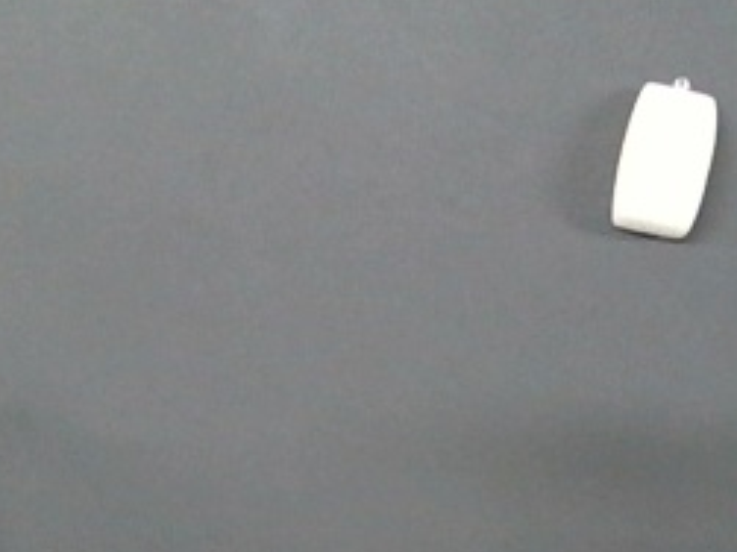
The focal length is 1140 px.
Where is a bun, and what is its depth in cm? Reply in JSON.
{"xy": [662, 165], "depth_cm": 48.4}
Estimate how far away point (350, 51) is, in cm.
50.6
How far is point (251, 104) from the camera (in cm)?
51.5
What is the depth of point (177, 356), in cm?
54.7
